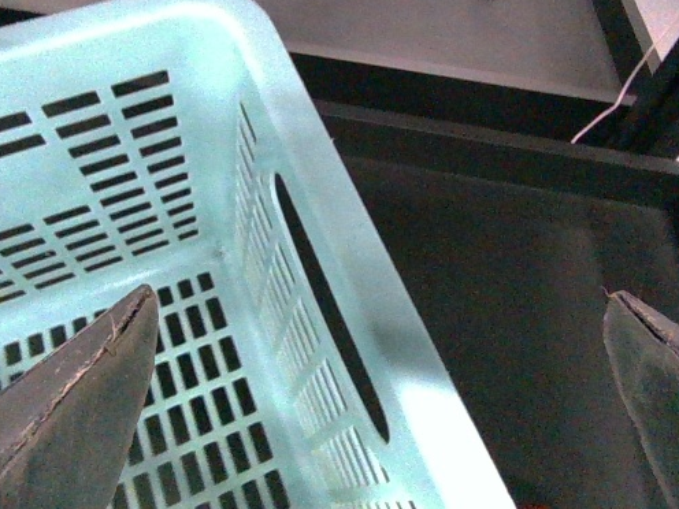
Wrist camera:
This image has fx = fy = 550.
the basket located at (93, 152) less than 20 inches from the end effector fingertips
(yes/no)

yes

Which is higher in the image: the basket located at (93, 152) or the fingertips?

the basket located at (93, 152)

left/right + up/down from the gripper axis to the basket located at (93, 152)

left 4.9 inches, down 1.8 inches

